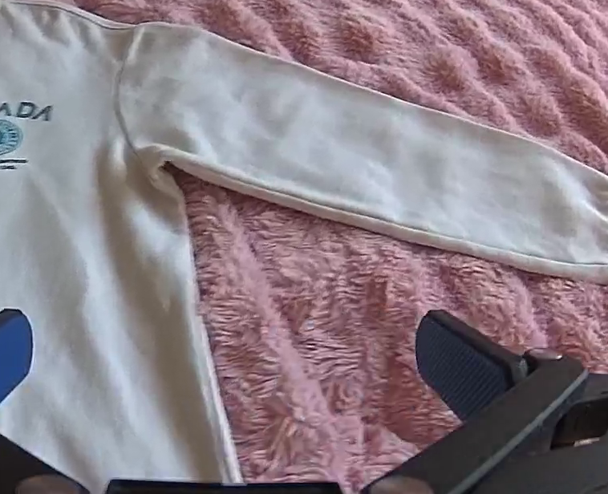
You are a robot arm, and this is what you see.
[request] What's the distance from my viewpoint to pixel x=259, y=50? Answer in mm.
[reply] 547
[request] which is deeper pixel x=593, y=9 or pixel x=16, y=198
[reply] pixel x=593, y=9
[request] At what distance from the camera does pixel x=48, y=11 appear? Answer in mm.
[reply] 527
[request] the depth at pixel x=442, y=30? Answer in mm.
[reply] 618
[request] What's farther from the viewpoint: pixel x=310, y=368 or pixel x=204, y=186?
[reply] pixel x=204, y=186
